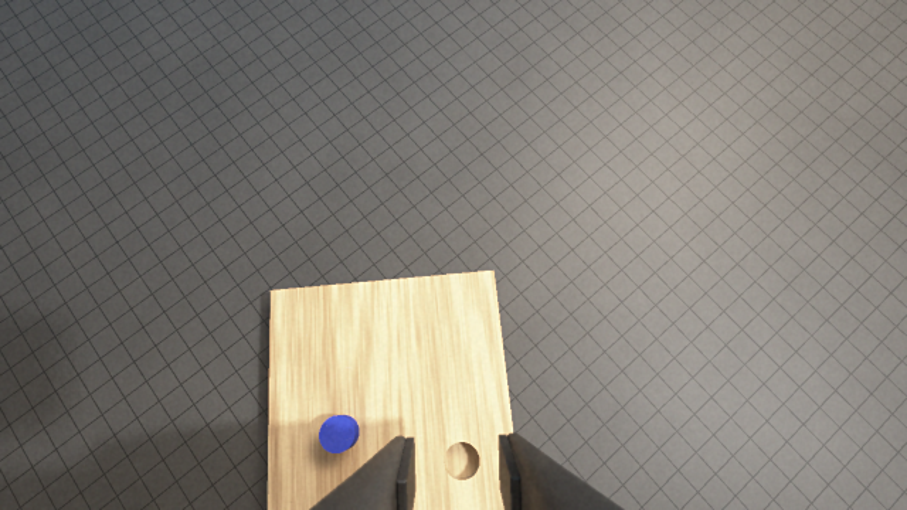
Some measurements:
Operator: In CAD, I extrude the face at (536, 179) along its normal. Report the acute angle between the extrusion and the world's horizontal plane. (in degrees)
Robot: 90 deg
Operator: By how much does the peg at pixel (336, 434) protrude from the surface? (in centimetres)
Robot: 1 cm
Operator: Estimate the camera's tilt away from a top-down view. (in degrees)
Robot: 16 deg
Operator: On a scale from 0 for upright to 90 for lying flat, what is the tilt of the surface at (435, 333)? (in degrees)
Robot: 90 deg
